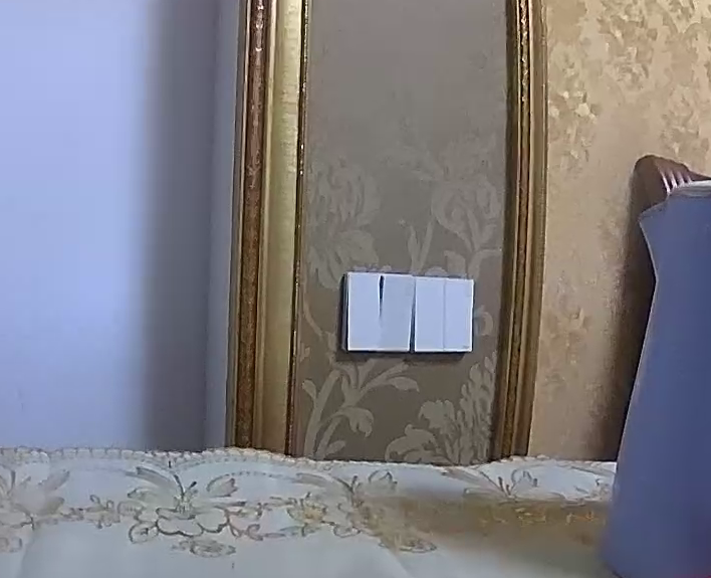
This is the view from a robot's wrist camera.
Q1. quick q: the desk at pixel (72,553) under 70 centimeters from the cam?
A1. Yep

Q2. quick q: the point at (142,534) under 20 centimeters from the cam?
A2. Nope

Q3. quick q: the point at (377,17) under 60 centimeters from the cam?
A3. Nope

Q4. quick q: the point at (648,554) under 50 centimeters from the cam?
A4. Yep

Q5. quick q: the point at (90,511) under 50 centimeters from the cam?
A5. Yep

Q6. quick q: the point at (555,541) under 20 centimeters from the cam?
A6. Nope

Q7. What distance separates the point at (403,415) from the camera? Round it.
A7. 92 centimeters

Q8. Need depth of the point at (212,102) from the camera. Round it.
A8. 88 centimeters

